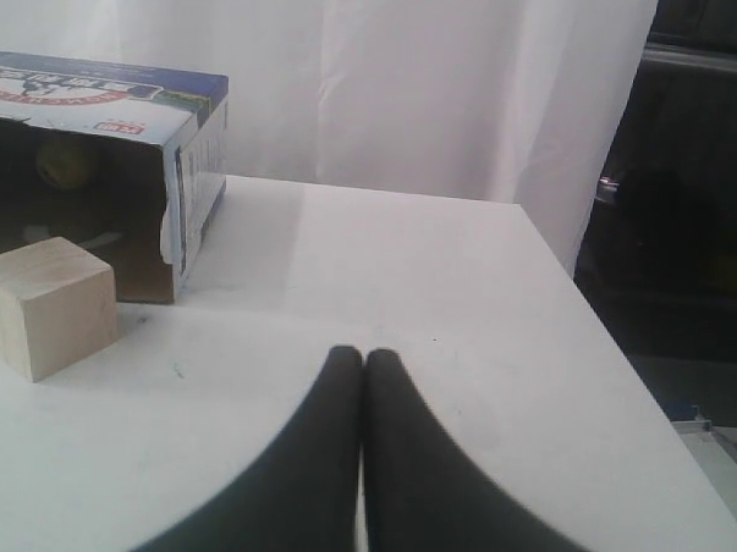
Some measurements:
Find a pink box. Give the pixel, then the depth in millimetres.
No pink box in this image
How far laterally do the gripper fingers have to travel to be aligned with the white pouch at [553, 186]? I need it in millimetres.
Not visible
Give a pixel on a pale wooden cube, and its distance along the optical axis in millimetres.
[43, 303], 366 mm
